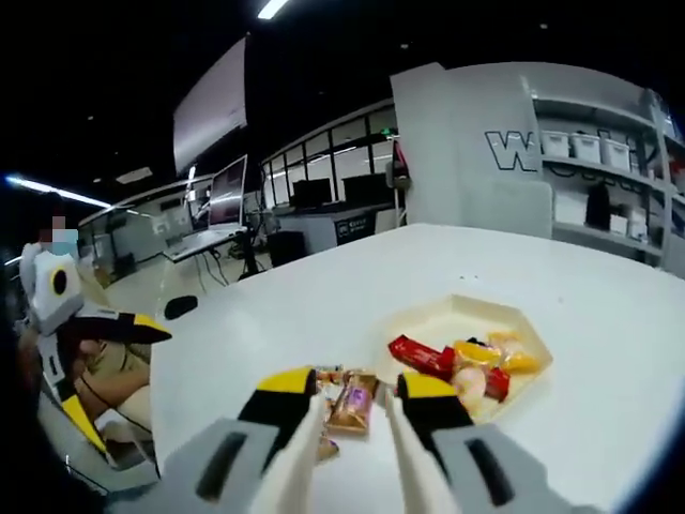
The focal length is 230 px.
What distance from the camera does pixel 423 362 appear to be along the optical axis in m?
0.220

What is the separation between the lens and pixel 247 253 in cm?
83.5

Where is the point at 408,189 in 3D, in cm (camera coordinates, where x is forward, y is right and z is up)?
(253.4, 66.0, 94.9)

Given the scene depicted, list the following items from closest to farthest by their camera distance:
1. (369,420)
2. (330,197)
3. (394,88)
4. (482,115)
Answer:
(369,420) < (482,115) < (394,88) < (330,197)

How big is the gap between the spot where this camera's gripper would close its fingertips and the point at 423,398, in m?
0.053

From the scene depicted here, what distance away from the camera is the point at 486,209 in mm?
924

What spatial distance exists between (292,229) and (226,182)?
6.733 ft

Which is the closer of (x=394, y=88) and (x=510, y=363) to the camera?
(x=510, y=363)

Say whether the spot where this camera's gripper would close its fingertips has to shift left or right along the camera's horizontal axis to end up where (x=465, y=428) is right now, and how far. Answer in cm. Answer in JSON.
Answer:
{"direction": "right", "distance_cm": 2.6}

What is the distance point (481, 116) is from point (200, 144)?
260.1 centimetres

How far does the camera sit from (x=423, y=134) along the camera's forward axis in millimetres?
2165

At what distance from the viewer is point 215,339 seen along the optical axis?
31.4 cm

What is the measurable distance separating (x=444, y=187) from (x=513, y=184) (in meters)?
1.573

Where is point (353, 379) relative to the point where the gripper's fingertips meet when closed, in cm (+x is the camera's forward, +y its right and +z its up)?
(8.7, -1.1, -6.3)

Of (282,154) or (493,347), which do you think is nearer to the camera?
(493,347)

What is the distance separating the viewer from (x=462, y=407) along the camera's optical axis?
0.066 metres

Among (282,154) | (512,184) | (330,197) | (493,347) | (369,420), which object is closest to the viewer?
(369,420)

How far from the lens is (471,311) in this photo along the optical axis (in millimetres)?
301

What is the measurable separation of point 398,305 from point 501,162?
2.430 meters

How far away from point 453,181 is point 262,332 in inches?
97.24

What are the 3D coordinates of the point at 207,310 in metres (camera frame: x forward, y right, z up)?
(0.421, -0.331, -0.096)

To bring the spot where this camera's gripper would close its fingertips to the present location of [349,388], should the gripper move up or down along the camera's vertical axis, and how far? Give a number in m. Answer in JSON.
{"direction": "down", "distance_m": 0.067}

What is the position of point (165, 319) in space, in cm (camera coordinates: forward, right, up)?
(37.8, -44.4, -12.3)

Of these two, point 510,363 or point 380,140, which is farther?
point 380,140

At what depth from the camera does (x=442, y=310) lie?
1.045 feet

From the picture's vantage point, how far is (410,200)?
2.572 meters

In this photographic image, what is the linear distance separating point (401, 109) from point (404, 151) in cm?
56.2
